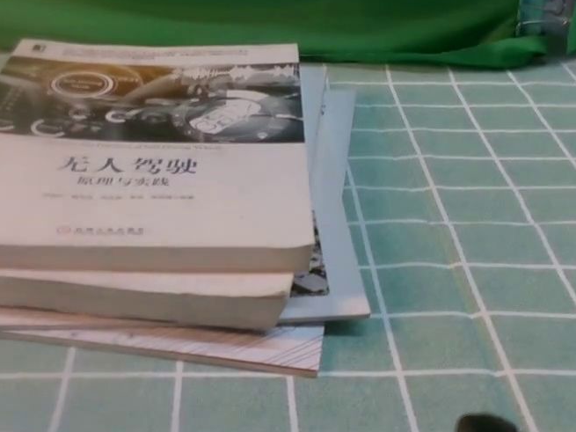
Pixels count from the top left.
What depth would a depth sensor at the camera report for the books at [112, 195] in mm? A rough figure will do. Leave out the unit. 363
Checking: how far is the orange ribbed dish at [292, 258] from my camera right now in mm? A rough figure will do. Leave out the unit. Not in this picture
what's the real distance the spot at [165, 274] to the spot at [539, 294]
Answer in mm. A rough figure will do. Leave out the unit. 168
